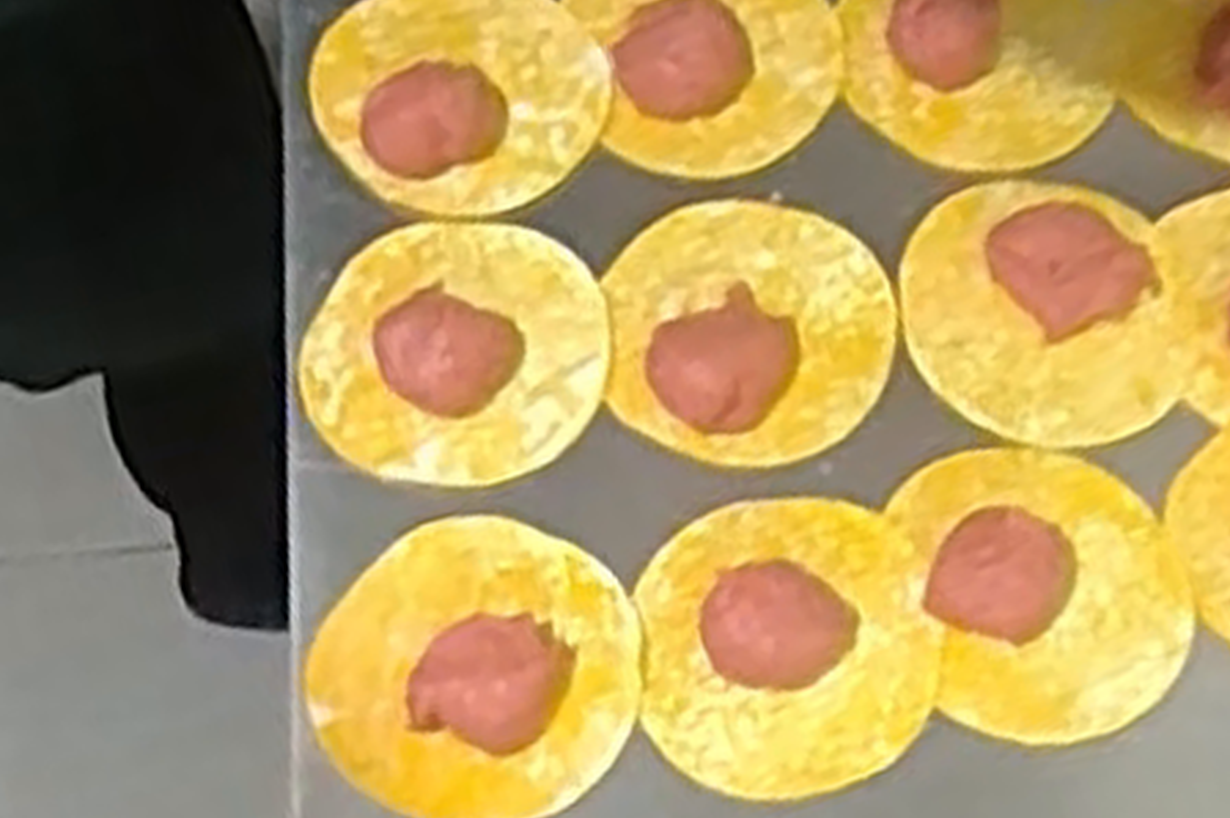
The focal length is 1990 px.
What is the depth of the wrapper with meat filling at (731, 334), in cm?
55.8
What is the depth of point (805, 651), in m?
0.512
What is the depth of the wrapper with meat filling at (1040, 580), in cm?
52.9
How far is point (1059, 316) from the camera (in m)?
0.549
